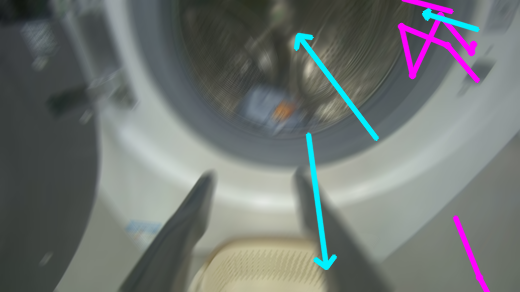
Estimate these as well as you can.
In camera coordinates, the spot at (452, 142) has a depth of 9.4 in.
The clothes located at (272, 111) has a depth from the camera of 12.8 in.
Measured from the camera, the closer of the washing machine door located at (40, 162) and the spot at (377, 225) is the washing machine door located at (40, 162).
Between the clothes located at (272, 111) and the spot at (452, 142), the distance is 9.5 in.
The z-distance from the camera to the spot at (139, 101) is 8.8 in.
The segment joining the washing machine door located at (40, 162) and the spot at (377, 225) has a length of 18.2 in.
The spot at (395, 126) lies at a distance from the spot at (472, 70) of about 3.6 in.
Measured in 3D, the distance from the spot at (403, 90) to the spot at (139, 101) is 12.0 in.
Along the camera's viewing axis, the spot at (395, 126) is 9.4 in out.
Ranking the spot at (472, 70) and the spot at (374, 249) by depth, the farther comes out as the spot at (374, 249).
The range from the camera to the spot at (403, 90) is 8.8 in.
